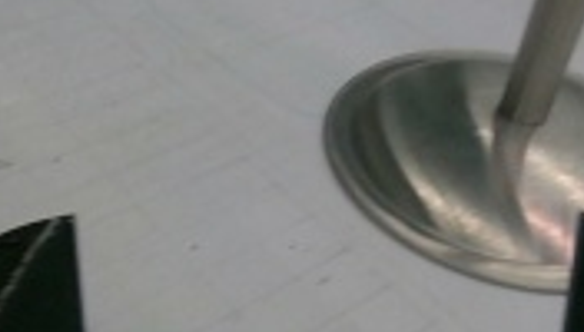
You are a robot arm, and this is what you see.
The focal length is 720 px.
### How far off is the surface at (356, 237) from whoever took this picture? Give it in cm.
25.0

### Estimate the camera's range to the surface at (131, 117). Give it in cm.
29.1

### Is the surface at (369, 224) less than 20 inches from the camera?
Yes.

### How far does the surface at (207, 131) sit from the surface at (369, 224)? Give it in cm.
7.8

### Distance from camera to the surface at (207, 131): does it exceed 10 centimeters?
Yes.

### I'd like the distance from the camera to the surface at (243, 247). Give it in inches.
9.5

